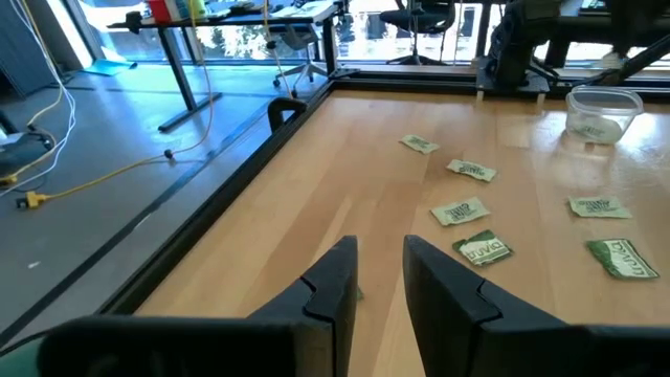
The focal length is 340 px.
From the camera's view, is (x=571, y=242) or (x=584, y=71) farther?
(x=584, y=71)

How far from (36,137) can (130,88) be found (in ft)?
3.937

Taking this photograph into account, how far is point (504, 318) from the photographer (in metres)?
0.058

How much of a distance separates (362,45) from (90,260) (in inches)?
104.48

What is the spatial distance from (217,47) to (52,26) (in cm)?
181.5

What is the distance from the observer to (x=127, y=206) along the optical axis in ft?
6.194

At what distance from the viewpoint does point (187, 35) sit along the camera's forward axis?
3488 mm

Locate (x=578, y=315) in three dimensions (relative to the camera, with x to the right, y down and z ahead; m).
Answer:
(0.206, 0.106, 0.287)

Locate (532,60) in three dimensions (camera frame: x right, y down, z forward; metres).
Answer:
(0.367, -0.249, 0.636)

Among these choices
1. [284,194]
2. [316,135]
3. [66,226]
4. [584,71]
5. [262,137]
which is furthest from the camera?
[262,137]

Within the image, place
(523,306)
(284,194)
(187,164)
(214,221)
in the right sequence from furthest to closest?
1. (187,164)
2. (284,194)
3. (214,221)
4. (523,306)

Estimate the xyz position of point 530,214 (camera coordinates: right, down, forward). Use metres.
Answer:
(0.224, 0.026, 0.393)

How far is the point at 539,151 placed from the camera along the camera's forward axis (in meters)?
0.496

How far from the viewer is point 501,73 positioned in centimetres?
62.9

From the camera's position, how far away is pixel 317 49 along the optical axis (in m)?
3.174

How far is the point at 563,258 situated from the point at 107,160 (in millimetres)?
2725

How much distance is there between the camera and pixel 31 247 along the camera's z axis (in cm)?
168.3

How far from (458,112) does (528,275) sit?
37.6 cm

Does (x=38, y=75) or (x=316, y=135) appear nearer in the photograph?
(x=316, y=135)

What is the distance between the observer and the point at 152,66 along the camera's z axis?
4.117m

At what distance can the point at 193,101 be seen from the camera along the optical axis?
287.7 centimetres

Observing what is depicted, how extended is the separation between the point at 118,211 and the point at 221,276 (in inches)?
73.41
